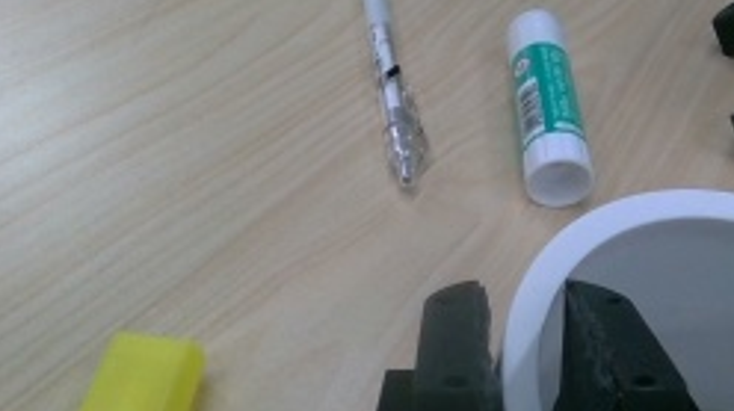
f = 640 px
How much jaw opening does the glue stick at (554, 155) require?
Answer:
0.9 inches
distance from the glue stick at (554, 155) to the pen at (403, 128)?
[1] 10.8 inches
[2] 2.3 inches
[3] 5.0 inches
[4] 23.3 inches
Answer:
2
